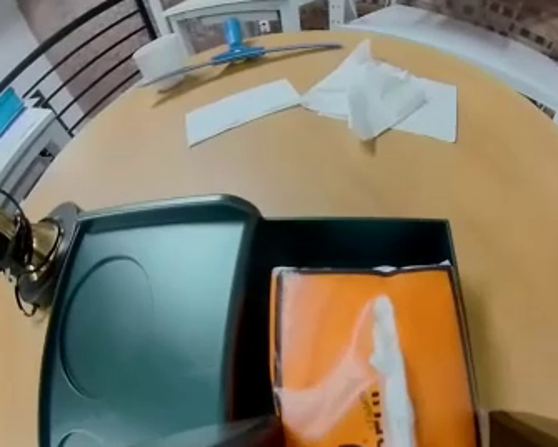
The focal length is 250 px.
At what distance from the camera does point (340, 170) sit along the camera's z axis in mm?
287

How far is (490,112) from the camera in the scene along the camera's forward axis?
31.9cm

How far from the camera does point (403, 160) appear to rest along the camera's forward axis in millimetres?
280

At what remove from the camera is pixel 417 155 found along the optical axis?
28.2cm

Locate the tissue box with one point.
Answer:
(417,371)

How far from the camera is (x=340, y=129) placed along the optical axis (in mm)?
329

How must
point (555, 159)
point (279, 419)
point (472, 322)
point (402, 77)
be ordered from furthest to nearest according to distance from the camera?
point (402, 77)
point (555, 159)
point (472, 322)
point (279, 419)

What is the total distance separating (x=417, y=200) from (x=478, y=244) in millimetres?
81

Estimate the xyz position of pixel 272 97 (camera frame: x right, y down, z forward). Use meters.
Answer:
(-0.018, -0.190, 0.398)

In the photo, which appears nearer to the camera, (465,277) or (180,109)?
(465,277)

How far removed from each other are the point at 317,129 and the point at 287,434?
1.086 ft

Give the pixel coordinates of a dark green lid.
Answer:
(137, 332)

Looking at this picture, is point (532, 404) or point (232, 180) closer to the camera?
point (532, 404)

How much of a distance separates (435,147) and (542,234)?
173 millimetres

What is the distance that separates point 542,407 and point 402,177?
11.17 inches

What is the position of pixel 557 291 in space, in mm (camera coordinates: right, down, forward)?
(277, 51, 145)

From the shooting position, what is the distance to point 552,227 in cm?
18.5

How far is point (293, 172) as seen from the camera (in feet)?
0.977

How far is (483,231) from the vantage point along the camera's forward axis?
0.675 ft
